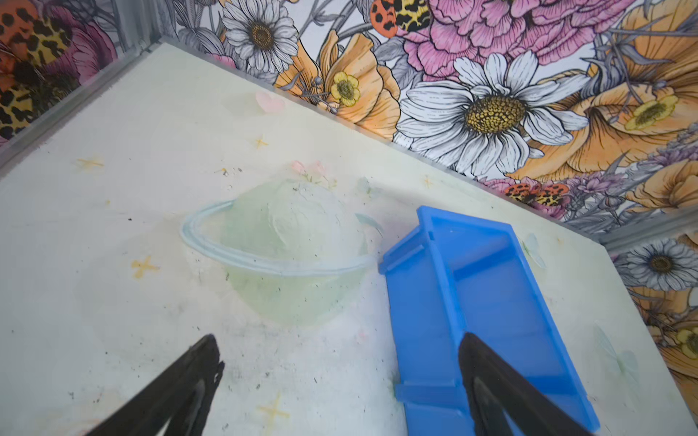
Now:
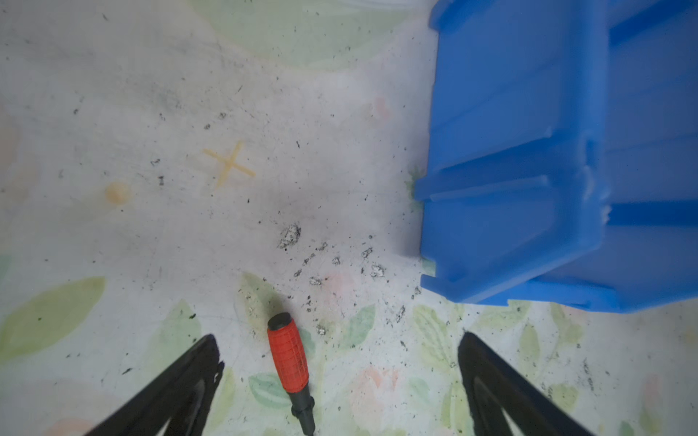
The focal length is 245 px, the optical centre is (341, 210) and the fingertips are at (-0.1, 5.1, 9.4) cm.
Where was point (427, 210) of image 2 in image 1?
[406, 408]
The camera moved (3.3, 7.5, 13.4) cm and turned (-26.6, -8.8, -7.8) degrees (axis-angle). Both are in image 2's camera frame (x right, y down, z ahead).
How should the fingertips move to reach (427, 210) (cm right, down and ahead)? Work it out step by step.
Same point in image 1: (406, 408)
Lens distortion: small, but non-square pixels can throw off triangulation
Estimated depth ≈ 18.8 cm
Right of the camera = (x − centre x) × depth / focal length = (427 − 341) × 18.8 / 245 = 6.6 cm
Down from the camera = (y − centre y) × depth / focal length = (210 − 210) × 18.8 / 245 = 0.0 cm
Offset = (right, down, depth) − fingertips = (6.6, 0.0, 18.8) − (-0.1, 5.1, 9.4) = (6.7, -5.1, 9.4) cm
Between the fingers? no
